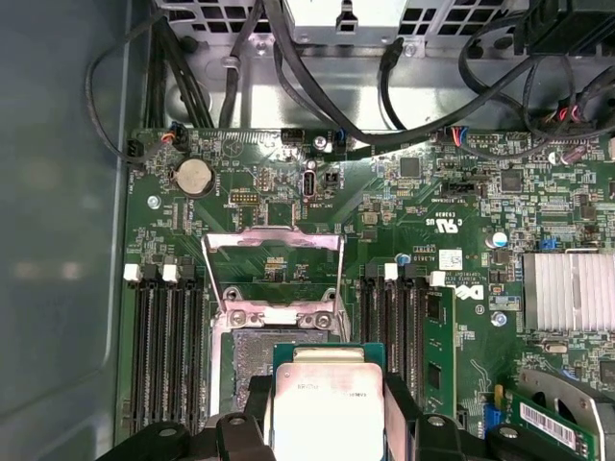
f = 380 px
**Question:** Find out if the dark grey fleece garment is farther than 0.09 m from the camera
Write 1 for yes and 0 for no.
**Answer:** I can't answer that: there isn't a dark grey fleece garment in the photo.

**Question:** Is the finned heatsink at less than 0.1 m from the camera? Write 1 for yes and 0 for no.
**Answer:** 0

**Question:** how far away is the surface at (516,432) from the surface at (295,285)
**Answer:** 0.130 m.

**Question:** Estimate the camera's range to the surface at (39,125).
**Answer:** 0.147 m.

